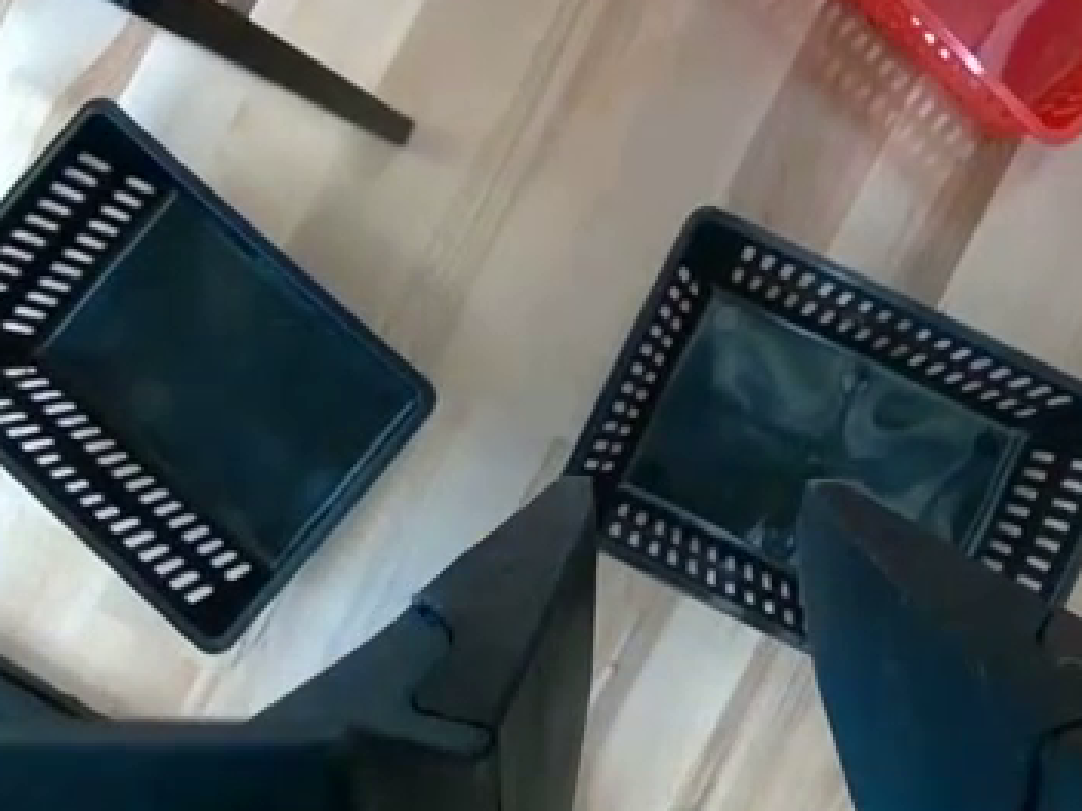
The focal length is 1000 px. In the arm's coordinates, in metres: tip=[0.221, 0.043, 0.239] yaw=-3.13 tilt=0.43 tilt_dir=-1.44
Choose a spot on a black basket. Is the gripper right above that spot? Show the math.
Black basket: pixel (846, 459)
Where the gripper would land: (692, 465)
Gap right in the image ~ 0.057 m
Gap up in the image ~ 0.002 m
Image right, in the arm's axes = (cos(yaw), sin(yaw)) = (cos(-3.13), sin(-3.13)) = (-1.000, -0.012)
Image up, in the arm's axes = (-sin(yaw), cos(yaw)) = (0.012, -1.000)
Move = gap right * image right + gap up * image up = 0.057 * (-1.000, -0.012) + 0.002 * (0.012, -1.000) = (-0.057, -0.003) m
Target = tip + move = (0.221, 0.043) + (-0.057, -0.003) = (0.164, 0.040) m
Distance to move = sqrt((-0.057)**2 + (-0.003)**2) = 0.057 m
Lined up (within 0.02 m)? 0.057 >= 0.02, so no
